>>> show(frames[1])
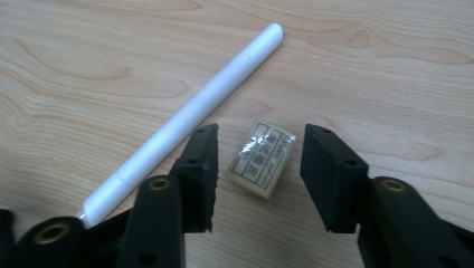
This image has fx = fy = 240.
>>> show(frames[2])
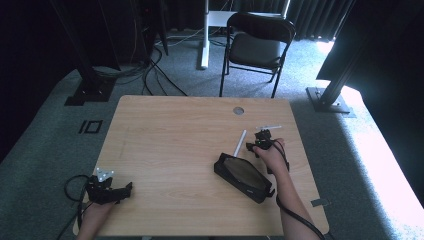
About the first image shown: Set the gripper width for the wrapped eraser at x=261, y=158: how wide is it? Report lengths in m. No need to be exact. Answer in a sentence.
I'd estimate 0.02m.
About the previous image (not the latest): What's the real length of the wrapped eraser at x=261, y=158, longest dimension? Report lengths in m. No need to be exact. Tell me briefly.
0.03m, roughly.
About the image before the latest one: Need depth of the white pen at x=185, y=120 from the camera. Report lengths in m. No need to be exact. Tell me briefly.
0.13m from the camera.
